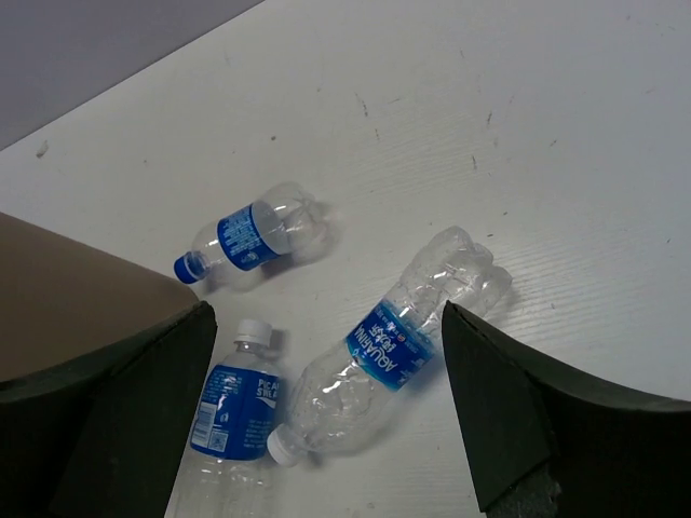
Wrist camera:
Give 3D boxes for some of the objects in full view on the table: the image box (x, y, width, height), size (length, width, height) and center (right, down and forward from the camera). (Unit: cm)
1. clear plastic bottle: [174, 182, 151, 102]; [15.4, 5.2, 5.9]; [-9.2, -1.3, 41.2] cm

